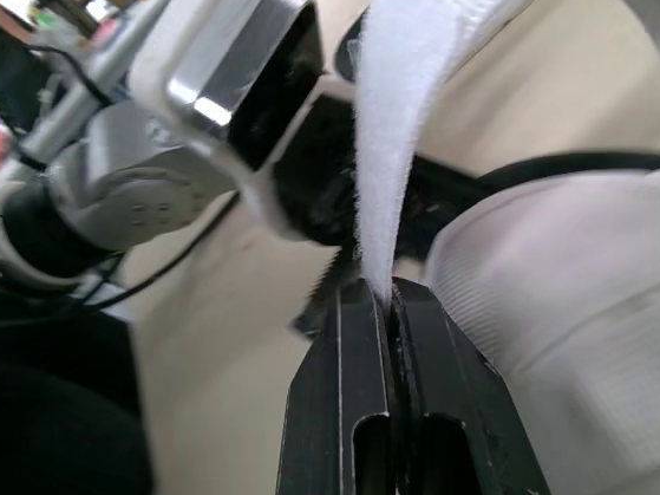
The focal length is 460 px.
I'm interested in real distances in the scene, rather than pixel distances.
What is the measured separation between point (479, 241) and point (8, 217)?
23.7 centimetres

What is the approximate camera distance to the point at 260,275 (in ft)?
0.832

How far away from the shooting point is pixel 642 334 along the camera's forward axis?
0.232 feet

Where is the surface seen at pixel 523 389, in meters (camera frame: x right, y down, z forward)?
(0.034, 0.025, 0.078)

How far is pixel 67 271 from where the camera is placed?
25.4cm

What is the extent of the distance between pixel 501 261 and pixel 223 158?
0.242 ft

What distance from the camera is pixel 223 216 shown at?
312 millimetres

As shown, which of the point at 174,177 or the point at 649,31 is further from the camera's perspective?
the point at 174,177

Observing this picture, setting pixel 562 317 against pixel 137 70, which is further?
pixel 137 70

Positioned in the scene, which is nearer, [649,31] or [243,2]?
[649,31]

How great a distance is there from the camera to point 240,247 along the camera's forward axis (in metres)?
0.281

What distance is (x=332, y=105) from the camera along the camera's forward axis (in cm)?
15.3

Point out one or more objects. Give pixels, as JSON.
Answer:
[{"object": "fuzzy white strap", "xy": [397, 130]}]

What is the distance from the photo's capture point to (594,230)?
0.292 feet

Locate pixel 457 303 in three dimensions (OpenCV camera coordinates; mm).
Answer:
(28, 12, 98)

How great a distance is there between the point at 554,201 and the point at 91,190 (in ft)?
0.625

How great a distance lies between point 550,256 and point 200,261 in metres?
0.249

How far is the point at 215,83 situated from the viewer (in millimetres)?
109
